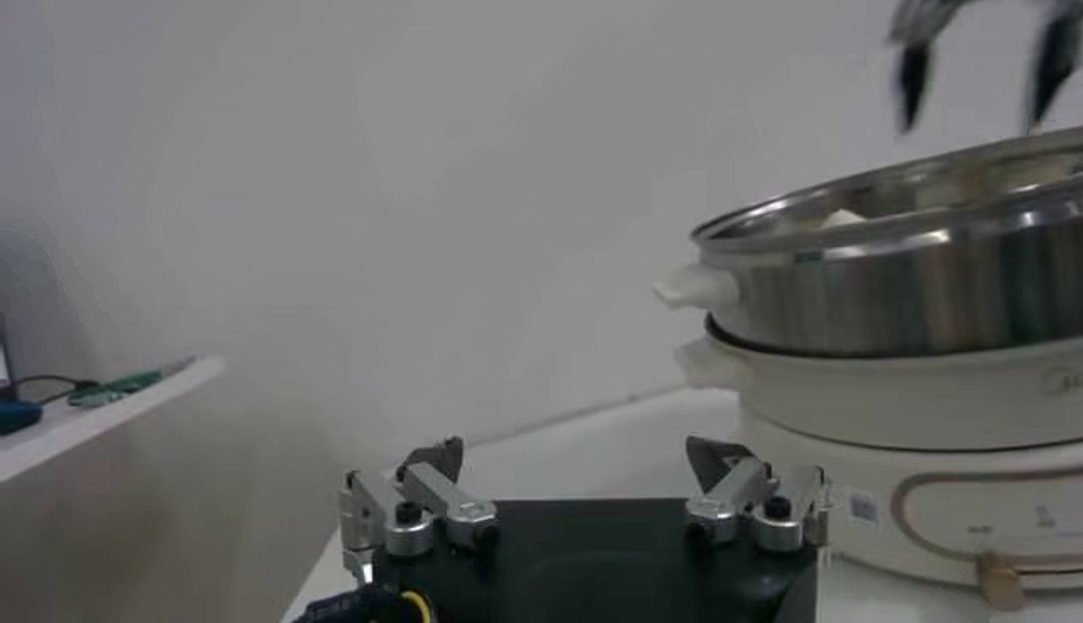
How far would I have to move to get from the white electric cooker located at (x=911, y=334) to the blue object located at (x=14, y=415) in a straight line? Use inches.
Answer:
Around 25.0in, point to point.
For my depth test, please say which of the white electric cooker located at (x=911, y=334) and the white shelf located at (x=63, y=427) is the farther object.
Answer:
The white shelf, by depth.
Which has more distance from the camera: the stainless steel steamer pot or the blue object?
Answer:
It's the blue object.
